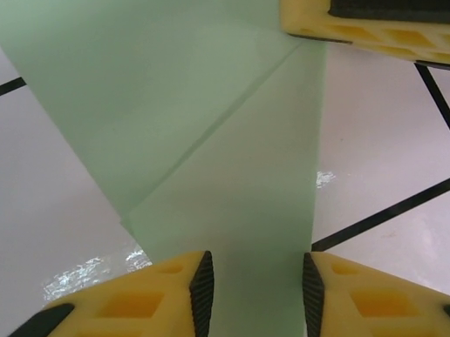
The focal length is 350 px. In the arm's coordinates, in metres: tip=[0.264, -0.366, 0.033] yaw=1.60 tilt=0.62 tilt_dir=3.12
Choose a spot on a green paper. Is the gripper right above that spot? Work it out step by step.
Green paper: at (240, 199)
Spot straight below the gripper: (255, 251)
Gap right in the image ≈ -0.005 m
Gap up in the image ≈ 0.018 m
Image right, in the arm's axes = (cos(yaw), sin(yaw)) = (cos(1.60), sin(1.60)) = (-0.029, 1.000)
Image up, in the arm's axes = (-sin(yaw), cos(yaw)) = (-1.000, -0.029)
Move = gap right * image right + gap up * image up = -0.005 * (-0.029, 1.000) + 0.018 * (-1.000, -0.029) = (-0.018, -0.006) m
Target = tip + move = (0.264, -0.366) + (-0.018, -0.006) = (0.246, -0.372) m
Distance to move = sqrt((-0.018)^2 + (-0.006)^2) = 0.019 m
Lined up (within 0.02 m)? 0.019 < 0.02, so yes
